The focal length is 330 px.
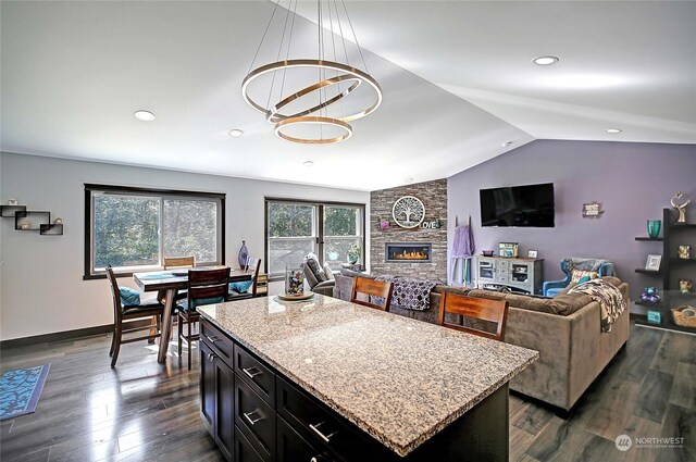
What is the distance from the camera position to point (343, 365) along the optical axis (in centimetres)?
125

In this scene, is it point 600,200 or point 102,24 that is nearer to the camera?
point 102,24

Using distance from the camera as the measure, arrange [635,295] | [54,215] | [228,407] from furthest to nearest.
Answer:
[635,295]
[54,215]
[228,407]

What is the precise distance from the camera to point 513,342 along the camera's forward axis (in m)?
2.73

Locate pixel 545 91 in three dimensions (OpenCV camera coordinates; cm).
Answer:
(193, -136, 325)

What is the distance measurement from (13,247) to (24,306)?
0.72 metres

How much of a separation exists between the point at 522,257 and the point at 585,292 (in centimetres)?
356

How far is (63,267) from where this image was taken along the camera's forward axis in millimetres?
4254

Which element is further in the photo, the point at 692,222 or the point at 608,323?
the point at 692,222

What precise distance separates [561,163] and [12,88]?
24.0 ft

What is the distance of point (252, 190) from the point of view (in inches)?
237

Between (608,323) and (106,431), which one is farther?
(608,323)

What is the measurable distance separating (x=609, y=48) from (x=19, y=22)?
147 inches

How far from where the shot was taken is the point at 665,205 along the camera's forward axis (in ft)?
16.1

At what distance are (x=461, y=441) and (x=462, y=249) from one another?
20.7ft

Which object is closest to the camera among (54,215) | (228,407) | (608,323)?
(228,407)

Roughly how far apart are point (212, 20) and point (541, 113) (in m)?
3.82

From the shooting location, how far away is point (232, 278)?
3836 millimetres

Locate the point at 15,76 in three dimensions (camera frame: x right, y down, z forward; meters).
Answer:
(-2.59, -1.20, 2.59)

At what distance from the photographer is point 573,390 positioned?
2484 millimetres

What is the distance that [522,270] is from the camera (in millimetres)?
6004

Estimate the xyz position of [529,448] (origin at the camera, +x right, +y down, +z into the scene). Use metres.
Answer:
(1.16, 1.39, 2.13)

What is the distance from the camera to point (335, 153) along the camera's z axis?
520 cm
